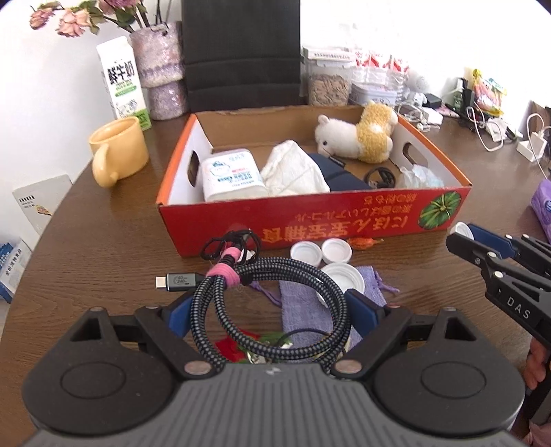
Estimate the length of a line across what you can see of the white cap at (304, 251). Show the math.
Real size ≈ 3.0 cm
Endpoints: (291, 246), (321, 257)
Size in the image = √((321 − 291)² + (257 − 246)²) = 32 px
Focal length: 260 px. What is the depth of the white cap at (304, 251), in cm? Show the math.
Depth = focal length × real size ÷ size in the image = 260 × 3.0 ÷ 32 = 24.4 cm
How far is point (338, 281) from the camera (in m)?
0.211
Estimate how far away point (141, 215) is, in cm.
30.1
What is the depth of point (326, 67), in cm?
47.0
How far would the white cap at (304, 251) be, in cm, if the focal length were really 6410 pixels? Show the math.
Depth = focal length × real size ÷ size in the image = 6410 × 3.0 ÷ 32 = 600.9 cm
